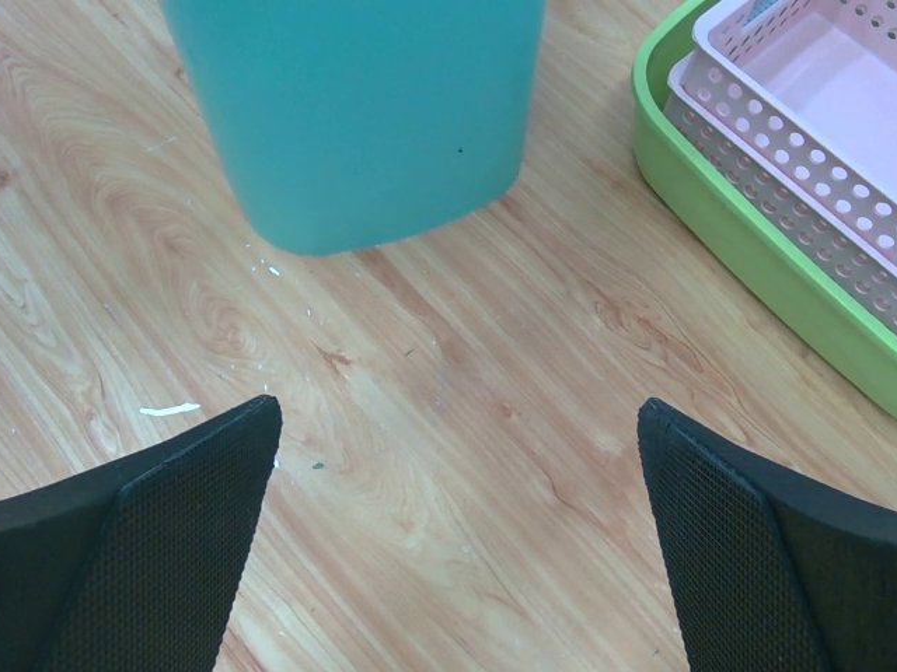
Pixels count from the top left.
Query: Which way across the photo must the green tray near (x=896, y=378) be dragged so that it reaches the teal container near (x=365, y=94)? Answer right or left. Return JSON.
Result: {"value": "left"}
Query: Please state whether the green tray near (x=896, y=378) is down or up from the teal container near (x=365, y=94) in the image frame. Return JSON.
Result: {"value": "down"}
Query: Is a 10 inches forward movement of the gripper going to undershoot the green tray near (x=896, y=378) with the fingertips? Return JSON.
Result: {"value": false}
